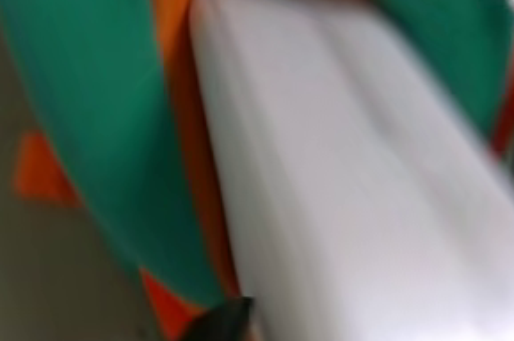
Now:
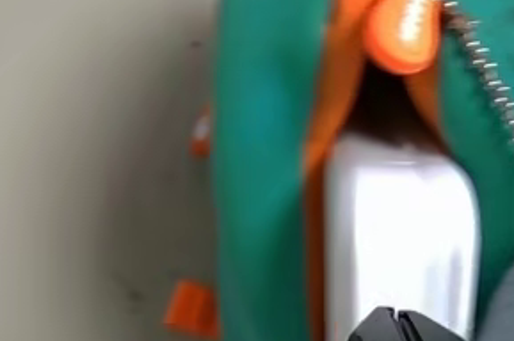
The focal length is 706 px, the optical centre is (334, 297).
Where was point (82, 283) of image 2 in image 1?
out of view
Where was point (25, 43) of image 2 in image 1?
out of view
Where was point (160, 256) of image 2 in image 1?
out of view
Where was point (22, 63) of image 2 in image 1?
out of view
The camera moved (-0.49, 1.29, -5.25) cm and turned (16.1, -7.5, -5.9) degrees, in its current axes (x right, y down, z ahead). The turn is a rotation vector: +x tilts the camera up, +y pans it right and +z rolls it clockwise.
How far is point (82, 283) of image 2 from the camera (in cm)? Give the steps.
Match in image 1: out of view, so can't triangulate
Depth ~ 33.6 cm
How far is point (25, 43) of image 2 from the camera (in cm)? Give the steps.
Match in image 1: out of view, so can't triangulate
Depth ~ 38.0 cm
